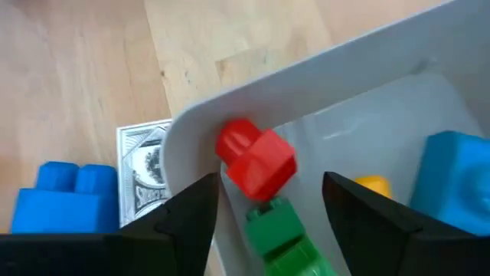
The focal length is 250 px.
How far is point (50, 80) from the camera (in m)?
0.221
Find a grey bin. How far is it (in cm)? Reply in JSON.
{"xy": [360, 70], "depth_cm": 13.9}
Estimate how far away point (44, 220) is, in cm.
16.5
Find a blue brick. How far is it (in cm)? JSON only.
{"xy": [455, 172], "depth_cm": 13.0}
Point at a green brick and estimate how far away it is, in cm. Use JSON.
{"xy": [283, 233], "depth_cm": 13.6}
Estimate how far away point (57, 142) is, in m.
0.210
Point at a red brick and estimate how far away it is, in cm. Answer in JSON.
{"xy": [256, 162], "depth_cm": 11.8}
